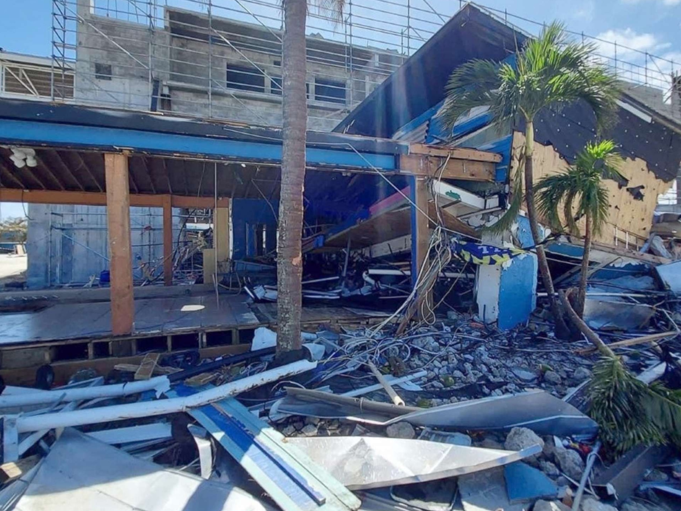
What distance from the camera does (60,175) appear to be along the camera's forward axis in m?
8.01

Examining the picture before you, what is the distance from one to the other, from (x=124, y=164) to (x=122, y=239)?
1.06m

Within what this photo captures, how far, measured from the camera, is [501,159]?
6865 mm

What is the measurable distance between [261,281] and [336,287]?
93.6 inches

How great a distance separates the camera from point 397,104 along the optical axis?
33.2 ft

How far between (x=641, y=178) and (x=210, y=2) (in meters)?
12.5

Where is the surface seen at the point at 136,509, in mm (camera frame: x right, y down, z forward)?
(-1418, 1743, 2732)

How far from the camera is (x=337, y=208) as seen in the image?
36.2 feet

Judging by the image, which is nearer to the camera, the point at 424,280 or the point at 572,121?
the point at 424,280

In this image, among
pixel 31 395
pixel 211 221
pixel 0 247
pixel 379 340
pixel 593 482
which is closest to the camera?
pixel 593 482

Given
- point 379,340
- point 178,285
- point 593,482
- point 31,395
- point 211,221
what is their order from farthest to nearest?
1. point 211,221
2. point 178,285
3. point 379,340
4. point 31,395
5. point 593,482

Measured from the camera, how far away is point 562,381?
465 cm

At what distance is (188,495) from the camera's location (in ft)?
9.21

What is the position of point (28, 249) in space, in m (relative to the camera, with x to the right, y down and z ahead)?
(-12.25, -0.32, 14.48)

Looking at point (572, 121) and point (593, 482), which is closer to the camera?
point (593, 482)

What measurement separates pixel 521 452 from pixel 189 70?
54.0 feet

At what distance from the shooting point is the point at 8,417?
3.66m

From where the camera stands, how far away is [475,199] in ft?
23.4

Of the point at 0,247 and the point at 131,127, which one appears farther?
the point at 0,247

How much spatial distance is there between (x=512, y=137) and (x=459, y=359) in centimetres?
416

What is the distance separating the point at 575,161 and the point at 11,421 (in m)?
8.54

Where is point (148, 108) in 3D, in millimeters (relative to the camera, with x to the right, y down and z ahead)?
(-7187, -5542, 13233)

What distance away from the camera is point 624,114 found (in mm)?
8152
